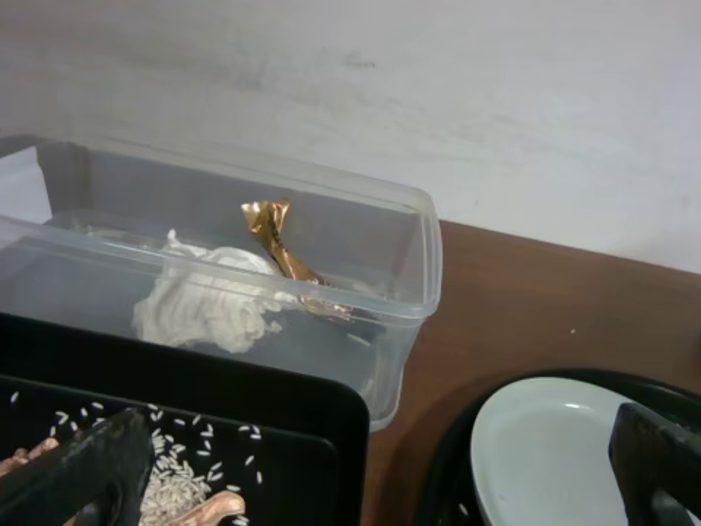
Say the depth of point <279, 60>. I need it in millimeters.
556
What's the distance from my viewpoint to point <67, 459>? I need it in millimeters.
75
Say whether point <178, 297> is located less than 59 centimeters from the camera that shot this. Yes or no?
yes
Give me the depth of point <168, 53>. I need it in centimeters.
56.4
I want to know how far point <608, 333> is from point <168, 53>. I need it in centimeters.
57.8
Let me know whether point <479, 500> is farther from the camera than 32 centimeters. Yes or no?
no
